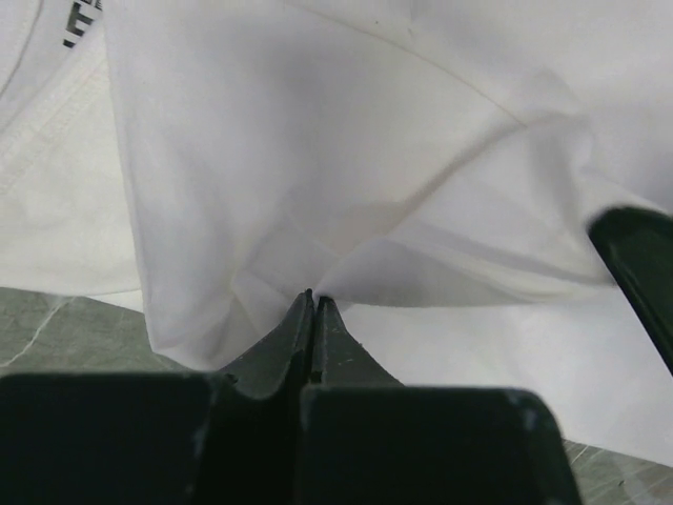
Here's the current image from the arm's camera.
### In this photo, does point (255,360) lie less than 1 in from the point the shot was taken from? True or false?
False

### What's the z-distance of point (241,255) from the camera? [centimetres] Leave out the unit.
17.7

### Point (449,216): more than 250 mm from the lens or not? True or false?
False

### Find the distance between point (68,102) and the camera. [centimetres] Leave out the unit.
14.4

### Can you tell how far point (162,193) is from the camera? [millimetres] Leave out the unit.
157

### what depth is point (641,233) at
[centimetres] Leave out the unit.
12.1

